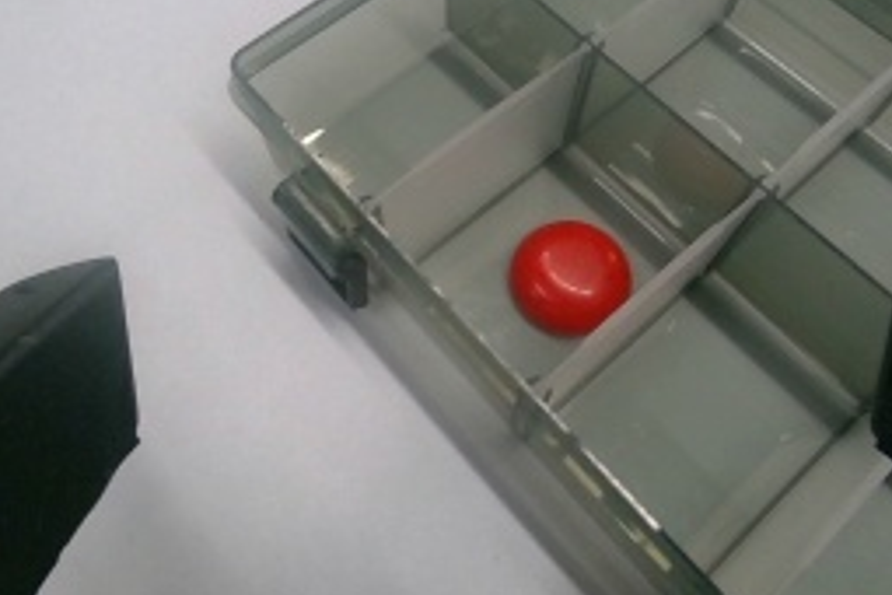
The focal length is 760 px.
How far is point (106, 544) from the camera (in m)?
0.165
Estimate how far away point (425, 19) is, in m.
0.203
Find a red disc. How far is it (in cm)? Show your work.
Location: (571, 267)
Endpoints: (526, 316), (608, 235)
Size in pixels = √((608 − 526)² + (316 − 235)²) = 115 px
True size ≈ 2.8 cm
Depth = focal length × true size ÷ size in pixels = 760 × 2.8 ÷ 115 = 18.5 cm
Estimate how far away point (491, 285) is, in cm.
18.6
